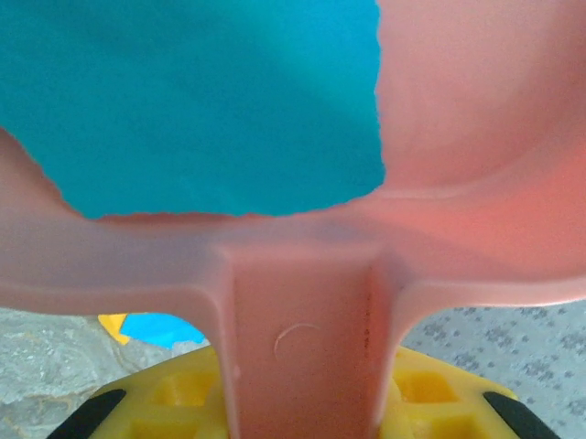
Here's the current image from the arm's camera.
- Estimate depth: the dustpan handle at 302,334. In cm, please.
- Maybe 6.1 cm.
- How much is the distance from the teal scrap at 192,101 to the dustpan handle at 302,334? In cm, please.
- Around 5.0 cm.
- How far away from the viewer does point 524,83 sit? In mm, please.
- It's about 73 mm away.
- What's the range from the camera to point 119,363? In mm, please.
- Close to 380 mm.
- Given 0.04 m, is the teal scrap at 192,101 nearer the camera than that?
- No.
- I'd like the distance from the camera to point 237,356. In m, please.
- Looks like 0.061 m.
